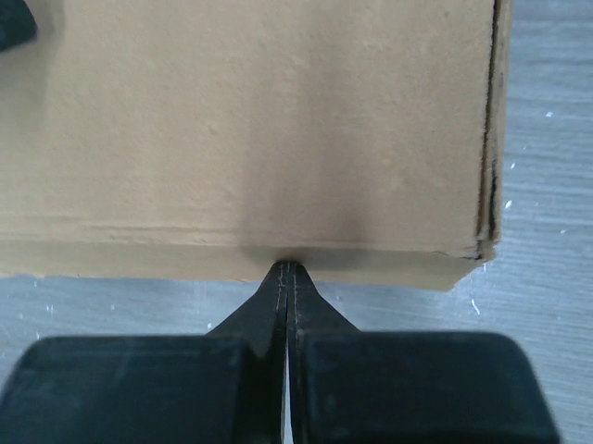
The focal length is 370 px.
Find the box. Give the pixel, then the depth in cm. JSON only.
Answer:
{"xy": [259, 139], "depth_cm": 12.9}

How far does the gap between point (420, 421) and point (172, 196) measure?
0.122m

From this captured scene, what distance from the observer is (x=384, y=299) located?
0.602 ft

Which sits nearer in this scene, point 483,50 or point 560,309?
point 483,50

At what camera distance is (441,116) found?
11.9 centimetres

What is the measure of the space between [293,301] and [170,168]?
0.070 m

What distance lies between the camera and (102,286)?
0.213 metres

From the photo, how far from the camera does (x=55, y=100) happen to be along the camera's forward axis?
141mm

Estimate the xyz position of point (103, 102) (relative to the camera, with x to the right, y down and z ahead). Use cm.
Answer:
(-7.2, -4.8, 13.9)

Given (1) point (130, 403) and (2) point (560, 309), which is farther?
(2) point (560, 309)

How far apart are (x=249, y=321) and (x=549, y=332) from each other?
160mm

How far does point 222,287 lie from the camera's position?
0.652 feet

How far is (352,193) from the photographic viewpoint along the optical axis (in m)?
0.123

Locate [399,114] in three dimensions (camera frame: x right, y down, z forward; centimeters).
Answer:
(3.6, -3.7, 12.1)

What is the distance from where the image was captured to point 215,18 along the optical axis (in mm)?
126

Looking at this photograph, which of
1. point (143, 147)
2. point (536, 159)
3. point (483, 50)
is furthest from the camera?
point (536, 159)

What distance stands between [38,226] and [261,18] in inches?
4.70

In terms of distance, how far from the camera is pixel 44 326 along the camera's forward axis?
0.741 ft
